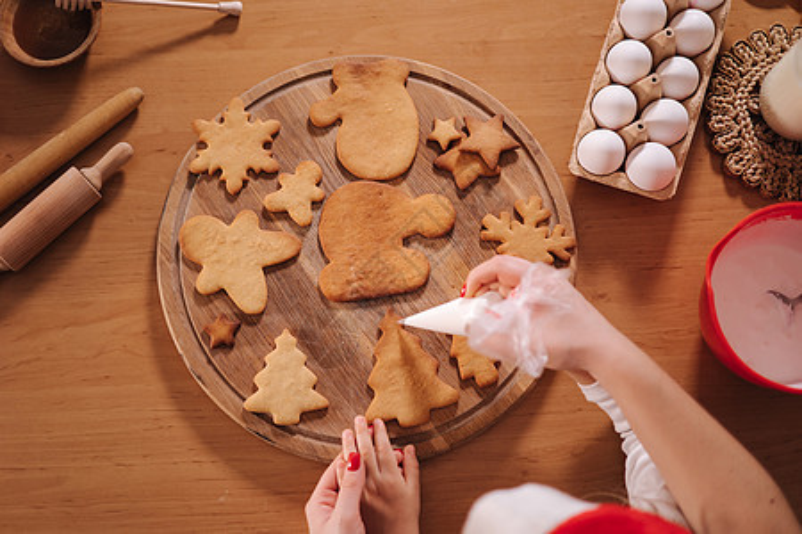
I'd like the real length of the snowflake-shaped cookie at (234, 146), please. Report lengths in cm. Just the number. 9.5
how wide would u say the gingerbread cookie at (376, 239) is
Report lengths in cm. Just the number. 11.6
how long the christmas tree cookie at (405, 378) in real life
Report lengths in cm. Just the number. 10.7
